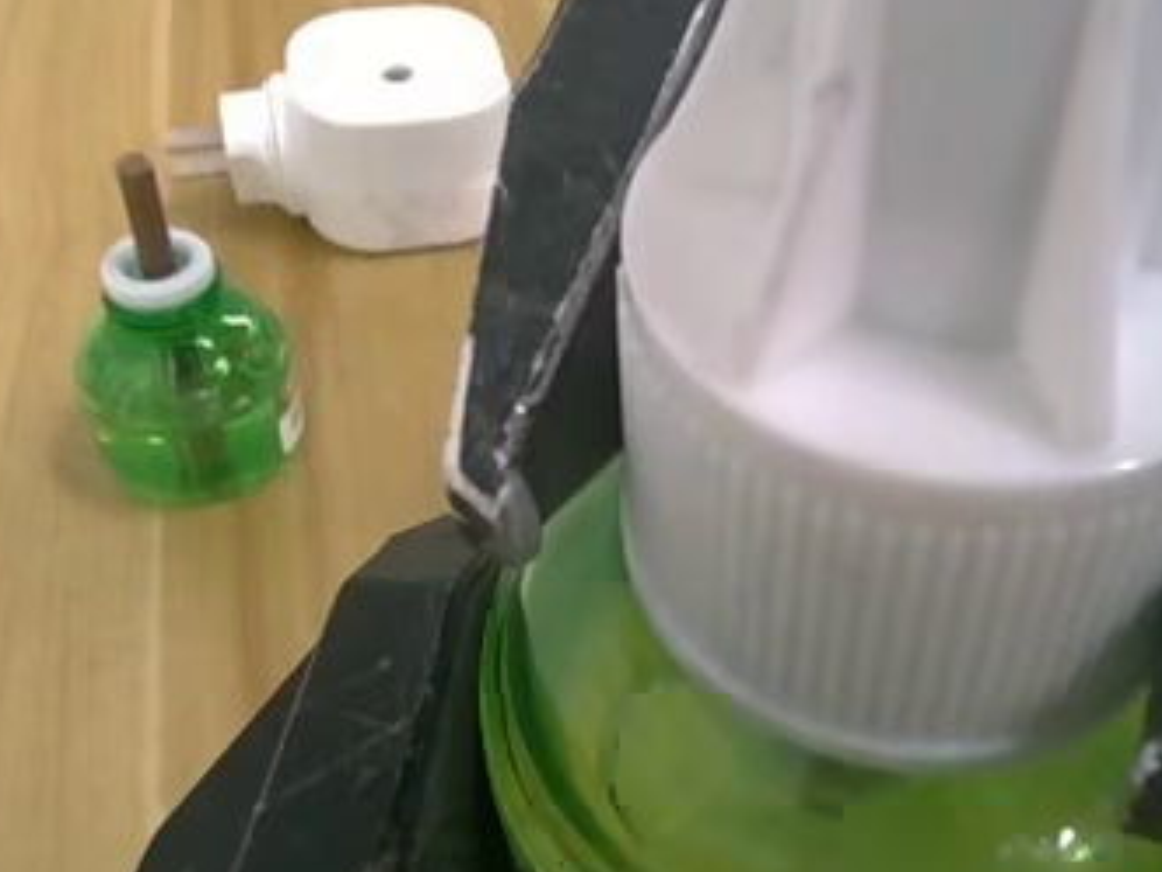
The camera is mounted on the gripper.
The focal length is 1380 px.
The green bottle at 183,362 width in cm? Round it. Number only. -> 4
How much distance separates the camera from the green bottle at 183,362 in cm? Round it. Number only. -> 26
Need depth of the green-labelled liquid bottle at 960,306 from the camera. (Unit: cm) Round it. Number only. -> 5
